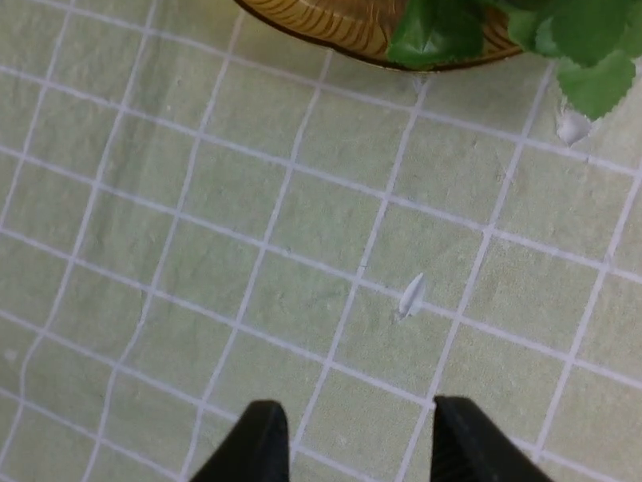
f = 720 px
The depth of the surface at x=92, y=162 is 376 millimetres.
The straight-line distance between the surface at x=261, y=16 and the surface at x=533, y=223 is 144 millimetres.
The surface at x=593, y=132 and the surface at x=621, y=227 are 41 millimetres apart.
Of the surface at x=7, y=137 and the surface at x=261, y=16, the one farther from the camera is the surface at x=7, y=137.
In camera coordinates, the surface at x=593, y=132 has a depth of 301 millimetres.
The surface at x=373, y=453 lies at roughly 317 millimetres from the camera.
